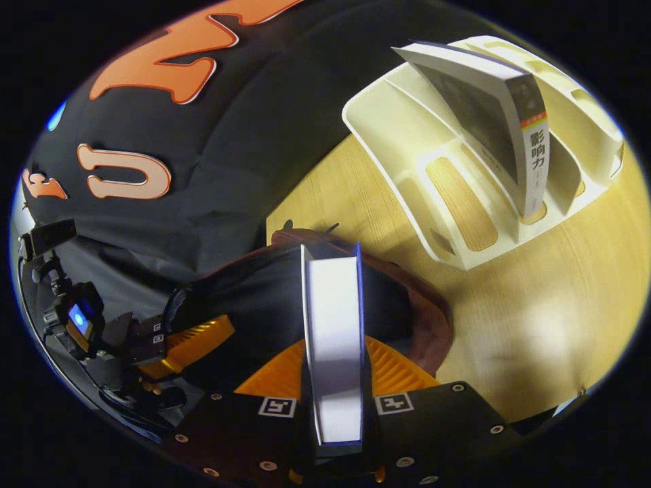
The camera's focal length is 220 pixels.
> Can you measure the blue-covered book located at (x=333, y=339) to the cream bookshelf located at (x=435, y=156) (cm)? Answer in a sentence.
The cream bookshelf located at (x=435, y=156) lies at a distance from the blue-covered book located at (x=333, y=339) of about 35.0 centimetres.
> Give me the depth of point (x=287, y=127). Give it in cm. Answer in a sentence.
Along the camera's viewing axis, point (x=287, y=127) is 40.9 centimetres out.
> Tell me whether the cream bookshelf located at (x=435, y=156) is closer to the camera than the blue-covered book located at (x=333, y=339). Return a boolean.
False
> camera distance: point (x=302, y=167) less than point (x=288, y=385)? Return a boolean.
False
